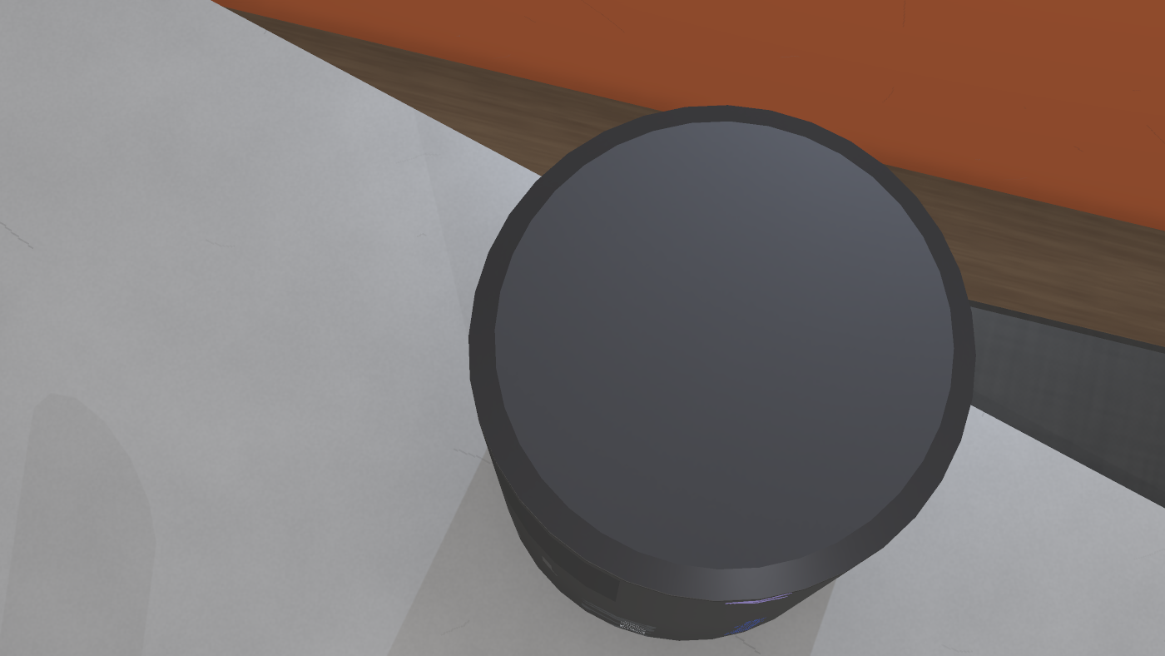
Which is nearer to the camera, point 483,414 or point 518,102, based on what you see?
point 483,414

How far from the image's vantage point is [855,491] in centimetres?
25.2

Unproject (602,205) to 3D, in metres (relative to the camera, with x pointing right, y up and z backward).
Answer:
(0.003, 0.018, -0.262)

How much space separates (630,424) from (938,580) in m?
0.128

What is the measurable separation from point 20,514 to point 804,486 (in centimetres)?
18.2

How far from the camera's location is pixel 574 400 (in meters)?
0.255

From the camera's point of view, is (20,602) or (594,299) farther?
(20,602)

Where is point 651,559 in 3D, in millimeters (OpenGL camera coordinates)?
(10, -32, -251)

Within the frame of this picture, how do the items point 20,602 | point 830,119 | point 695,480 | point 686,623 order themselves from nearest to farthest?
1. point 695,480
2. point 686,623
3. point 20,602
4. point 830,119

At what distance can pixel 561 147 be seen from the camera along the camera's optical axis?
1.238m

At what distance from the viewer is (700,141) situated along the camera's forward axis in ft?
0.866

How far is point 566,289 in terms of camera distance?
25.9cm

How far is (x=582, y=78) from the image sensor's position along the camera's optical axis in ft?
4.008

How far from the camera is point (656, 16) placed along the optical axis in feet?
3.570

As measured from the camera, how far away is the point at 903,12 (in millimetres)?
997

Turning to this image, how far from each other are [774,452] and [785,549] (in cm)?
1.4

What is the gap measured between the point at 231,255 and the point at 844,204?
6.24 inches
